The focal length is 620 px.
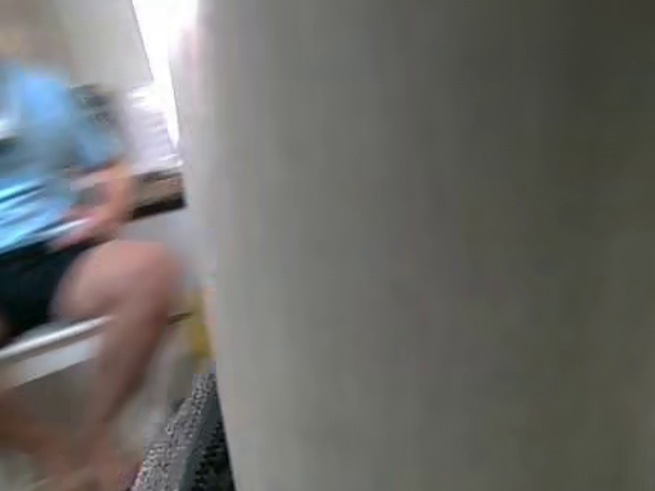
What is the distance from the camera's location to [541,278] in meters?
0.043

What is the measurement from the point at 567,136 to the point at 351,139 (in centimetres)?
1.5

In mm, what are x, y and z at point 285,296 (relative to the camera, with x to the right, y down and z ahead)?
(-3, 4, 51)

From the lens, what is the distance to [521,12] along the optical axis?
3.8cm

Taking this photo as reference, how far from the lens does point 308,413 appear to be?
0.179 ft

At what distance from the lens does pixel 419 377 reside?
0.155 feet

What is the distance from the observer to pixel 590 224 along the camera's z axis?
4.2 cm

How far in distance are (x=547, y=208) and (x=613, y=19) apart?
0.013 meters

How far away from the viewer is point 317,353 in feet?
0.169

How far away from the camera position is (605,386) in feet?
0.156

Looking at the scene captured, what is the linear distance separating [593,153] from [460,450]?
26 millimetres

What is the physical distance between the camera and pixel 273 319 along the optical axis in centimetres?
5.3

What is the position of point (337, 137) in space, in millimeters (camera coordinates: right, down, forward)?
(1, -8, 44)

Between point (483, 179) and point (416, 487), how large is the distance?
2.8 centimetres

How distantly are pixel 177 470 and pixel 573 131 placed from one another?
0.052 metres

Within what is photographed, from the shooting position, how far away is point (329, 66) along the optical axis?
0.139 feet

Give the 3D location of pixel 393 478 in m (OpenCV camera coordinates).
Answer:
(0.006, 0.020, 0.053)
